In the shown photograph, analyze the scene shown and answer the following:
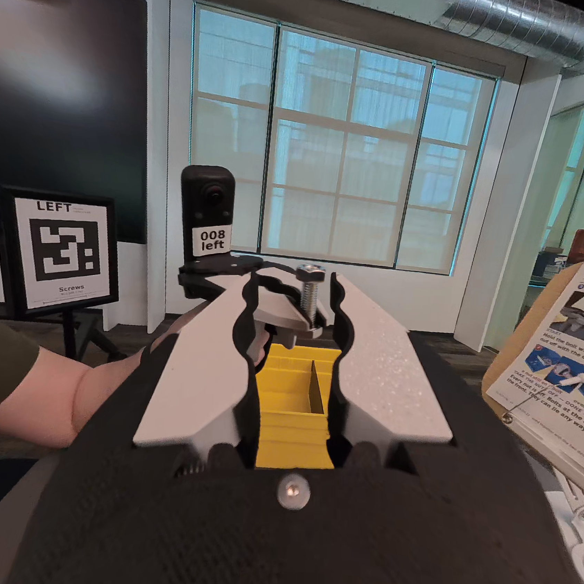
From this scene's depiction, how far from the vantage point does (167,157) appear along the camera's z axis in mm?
2570

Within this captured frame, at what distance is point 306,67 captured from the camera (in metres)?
2.634

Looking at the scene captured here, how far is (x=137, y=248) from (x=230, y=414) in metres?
2.782

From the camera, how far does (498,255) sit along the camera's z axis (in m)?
2.898

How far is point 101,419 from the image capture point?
67mm

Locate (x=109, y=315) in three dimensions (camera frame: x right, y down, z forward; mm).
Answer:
(-1584, 208, 2447)

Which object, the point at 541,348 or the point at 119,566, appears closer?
the point at 119,566

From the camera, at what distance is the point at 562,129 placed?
103.75 inches

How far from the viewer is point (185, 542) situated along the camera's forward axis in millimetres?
44

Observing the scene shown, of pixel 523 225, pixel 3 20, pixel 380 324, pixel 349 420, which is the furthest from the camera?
pixel 523 225

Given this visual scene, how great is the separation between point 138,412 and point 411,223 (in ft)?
11.244

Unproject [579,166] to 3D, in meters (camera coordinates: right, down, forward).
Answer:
(3.325, -1.454, 3.185)

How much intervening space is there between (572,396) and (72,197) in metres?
1.031

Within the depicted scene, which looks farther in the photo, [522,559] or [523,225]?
[523,225]

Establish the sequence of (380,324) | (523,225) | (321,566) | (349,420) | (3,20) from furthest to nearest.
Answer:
(523,225)
(3,20)
(380,324)
(349,420)
(321,566)

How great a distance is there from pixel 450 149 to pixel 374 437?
3.699 metres

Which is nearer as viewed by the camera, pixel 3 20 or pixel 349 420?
pixel 349 420

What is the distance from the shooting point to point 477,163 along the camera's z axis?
119.30 inches

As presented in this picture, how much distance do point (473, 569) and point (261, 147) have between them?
3075 mm

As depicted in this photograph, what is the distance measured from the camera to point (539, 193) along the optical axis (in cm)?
282.0

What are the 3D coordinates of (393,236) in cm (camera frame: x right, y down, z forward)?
(113.6, -61.6, 311.4)

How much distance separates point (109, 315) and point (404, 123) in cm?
336.7

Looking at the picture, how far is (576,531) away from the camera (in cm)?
34.1
